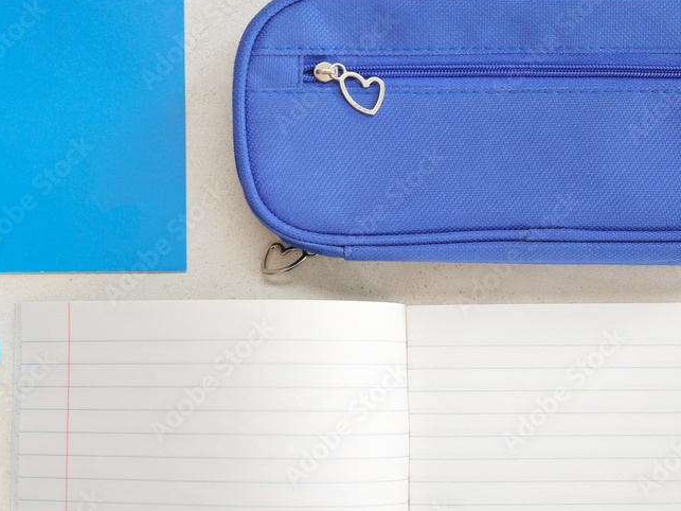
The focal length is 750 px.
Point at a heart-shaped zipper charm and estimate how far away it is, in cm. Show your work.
Pixel: (342, 81)
Endpoints: (316, 65), (382, 102)
Apparent size = √((382 - 316)² + (102 - 65)²) = 76 px
Actual size ≈ 2.7 cm
Distance = focal length × actual size / apparent size = 750 × 2.7 / 76 = 26.6 cm
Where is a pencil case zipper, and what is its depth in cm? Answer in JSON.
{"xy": [518, 72], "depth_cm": 26.4}
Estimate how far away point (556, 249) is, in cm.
26.1
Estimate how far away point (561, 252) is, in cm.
26.1
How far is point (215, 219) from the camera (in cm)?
28.6
